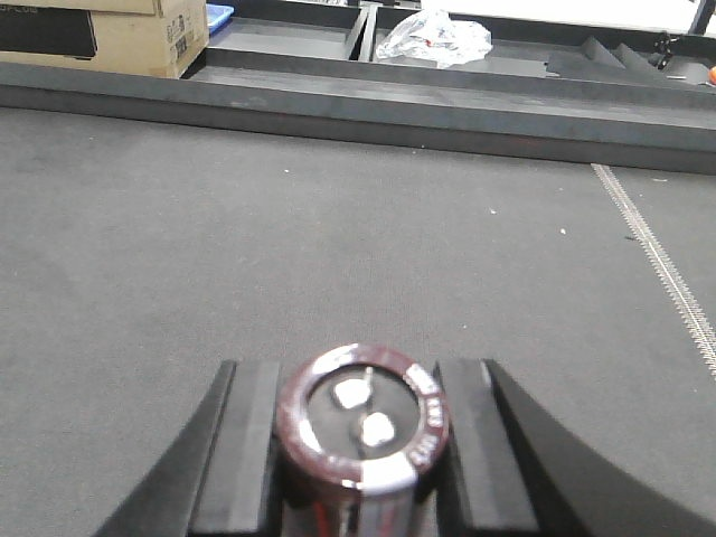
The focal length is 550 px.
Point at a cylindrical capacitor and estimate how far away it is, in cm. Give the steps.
Pixel: (361, 414)
Edge pixels: (280, 440), (446, 440)
Apparent size = 446 − 280 = 166 px
Physical size ≈ 2.6 cm
Distance = focal length × physical size / apparent size = 550 × 2.6 / 166 = 8.6 cm
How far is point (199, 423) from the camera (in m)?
0.092
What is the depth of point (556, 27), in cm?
173.8
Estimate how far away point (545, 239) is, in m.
0.735
